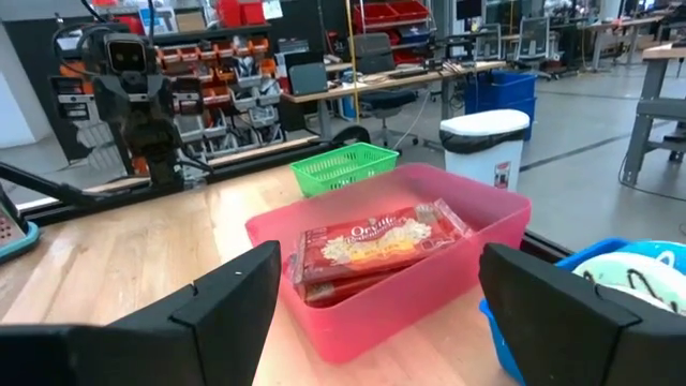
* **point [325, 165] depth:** 61.6 cm
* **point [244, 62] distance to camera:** 217.5 cm
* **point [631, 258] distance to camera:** 23.8 cm
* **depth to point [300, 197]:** 59.5 cm
